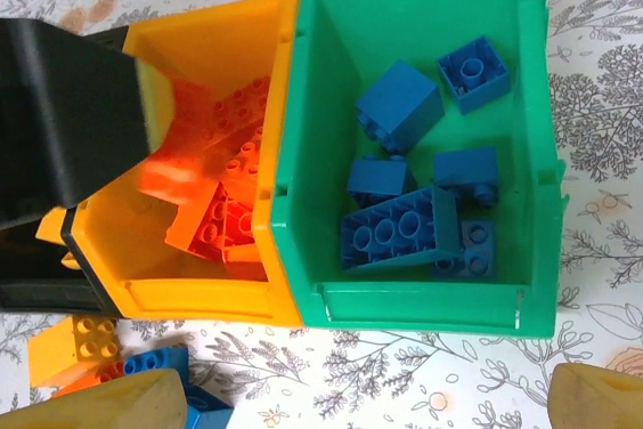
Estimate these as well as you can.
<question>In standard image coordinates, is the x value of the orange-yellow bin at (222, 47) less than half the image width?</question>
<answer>yes</answer>
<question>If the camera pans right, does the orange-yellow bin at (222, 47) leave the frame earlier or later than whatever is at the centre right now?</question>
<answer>earlier</answer>
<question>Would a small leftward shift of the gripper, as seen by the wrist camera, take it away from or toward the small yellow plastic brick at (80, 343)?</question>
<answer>toward</answer>
